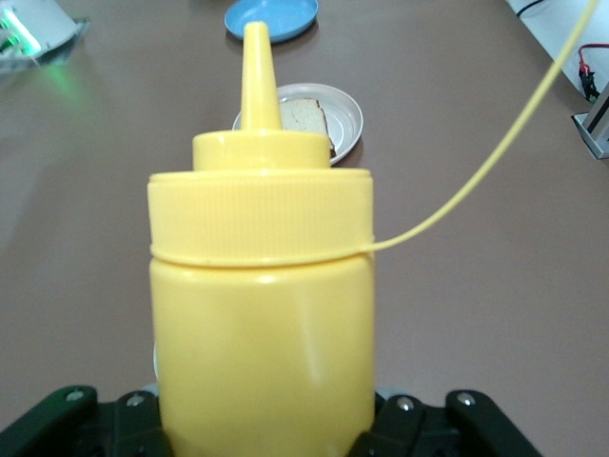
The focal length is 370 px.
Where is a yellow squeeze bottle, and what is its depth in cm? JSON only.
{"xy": [263, 273], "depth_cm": 7.5}
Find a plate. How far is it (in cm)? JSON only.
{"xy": [288, 18], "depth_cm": 77.7}
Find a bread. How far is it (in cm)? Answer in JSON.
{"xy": [303, 114], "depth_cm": 57.5}
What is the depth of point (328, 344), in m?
0.081
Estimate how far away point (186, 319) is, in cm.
7.9
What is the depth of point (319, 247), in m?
0.078
